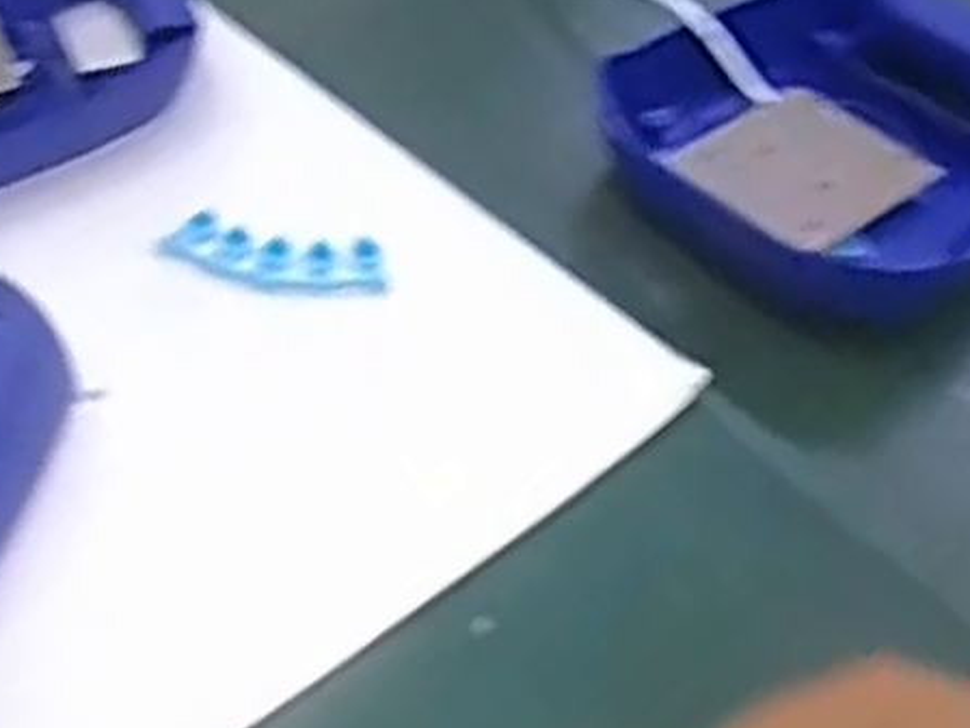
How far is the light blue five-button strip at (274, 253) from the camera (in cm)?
67.6
